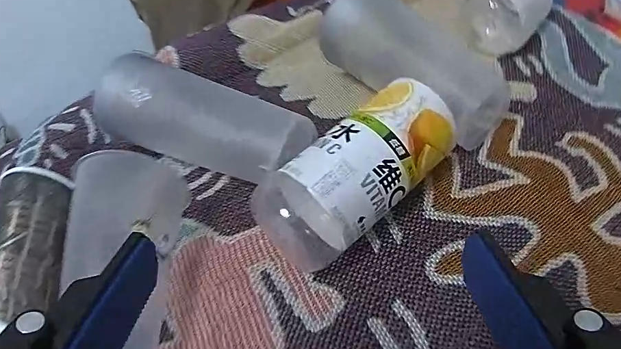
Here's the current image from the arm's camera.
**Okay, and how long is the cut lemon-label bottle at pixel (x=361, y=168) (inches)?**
Best guess, 5.3in.

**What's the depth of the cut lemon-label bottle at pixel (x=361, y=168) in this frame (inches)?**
Somewhere near 9.0in.

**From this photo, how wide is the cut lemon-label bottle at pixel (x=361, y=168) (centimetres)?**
It measures about 5.8cm.

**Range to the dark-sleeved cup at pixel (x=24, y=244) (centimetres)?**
Around 22.9cm.

